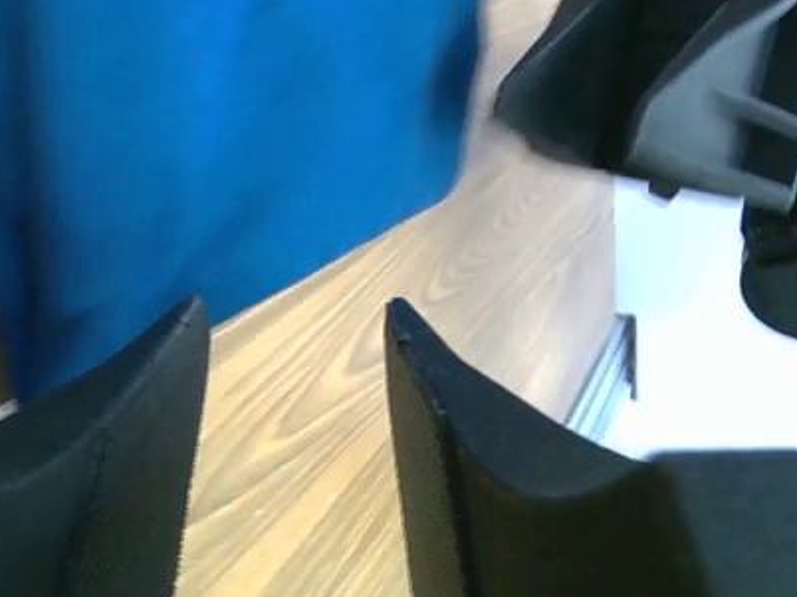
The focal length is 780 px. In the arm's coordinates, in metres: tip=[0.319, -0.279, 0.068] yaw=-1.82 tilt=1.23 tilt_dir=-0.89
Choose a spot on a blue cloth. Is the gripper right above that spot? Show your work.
Blue cloth: at (201, 32)
Where the gripper would land: (137, 302)
Offset right in the picture ≈ 0.017 m
Offset up in the picture ≈ 0.061 m
Picture right, in the arm's axes = (cos(yaw), sin(yaw)) = (cos(-1.82), sin(-1.82)) = (-0.247, -0.969)
Picture up, in the arm's axes = (-sin(yaw), cos(yaw)) = (0.969, -0.247)
Move = offset right × picture right + offset up × picture up = 0.017 × (-0.247, -0.969) + 0.061 × (0.969, -0.247) = (0.055, -0.032) m
Target = tip + move = (0.319, -0.279) + (0.055, -0.032) = (0.374, -0.311) m
Distance to move = √(0.055² + (-0.032)²) = 0.064 m
Lined up (within 0.02 m)? 0.064 ≥ 0.02, so no
